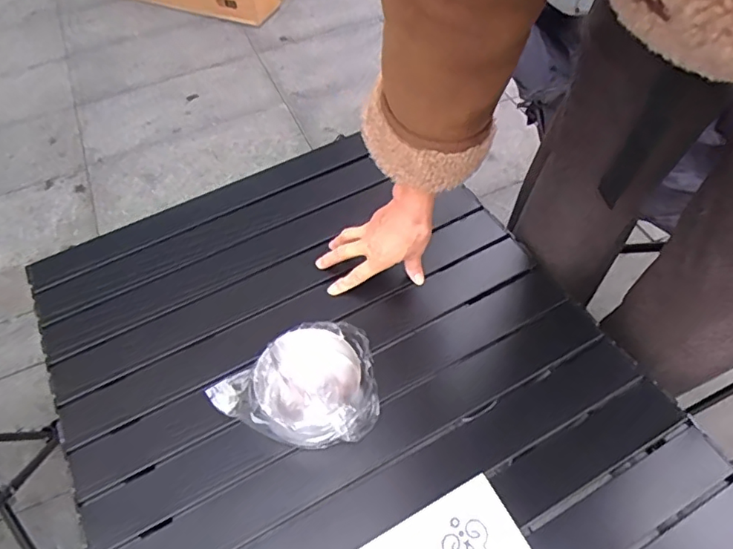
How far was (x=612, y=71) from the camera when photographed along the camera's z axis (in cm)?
51.3

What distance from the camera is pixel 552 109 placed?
813 millimetres

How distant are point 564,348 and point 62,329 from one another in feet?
1.98

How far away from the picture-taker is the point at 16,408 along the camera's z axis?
1.06 m

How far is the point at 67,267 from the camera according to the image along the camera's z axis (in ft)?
2.34

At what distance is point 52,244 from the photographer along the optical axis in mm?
1324

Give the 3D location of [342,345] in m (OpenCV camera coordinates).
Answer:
(-0.025, 0.076, 0.569)

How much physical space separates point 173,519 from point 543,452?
0.38m

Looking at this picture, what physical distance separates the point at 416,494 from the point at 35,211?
1.28 meters

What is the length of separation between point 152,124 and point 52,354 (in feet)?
3.50

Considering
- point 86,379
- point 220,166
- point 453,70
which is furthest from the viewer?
point 220,166

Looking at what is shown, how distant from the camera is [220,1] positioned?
1.68 m

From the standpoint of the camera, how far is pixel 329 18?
5.738ft

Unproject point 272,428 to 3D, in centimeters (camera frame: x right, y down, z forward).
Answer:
(-9.4, 15.5, 53.6)

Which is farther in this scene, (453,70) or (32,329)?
(32,329)

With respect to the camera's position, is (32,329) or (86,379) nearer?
(86,379)

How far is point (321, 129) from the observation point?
1.47 m

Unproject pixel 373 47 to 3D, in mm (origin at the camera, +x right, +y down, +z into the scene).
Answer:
(22, -682, 1607)

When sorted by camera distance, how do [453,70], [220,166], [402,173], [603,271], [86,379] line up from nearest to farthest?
[453,70]
[402,173]
[86,379]
[603,271]
[220,166]

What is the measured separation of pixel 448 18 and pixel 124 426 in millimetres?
521

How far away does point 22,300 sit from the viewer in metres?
1.20

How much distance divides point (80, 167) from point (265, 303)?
3.567 ft
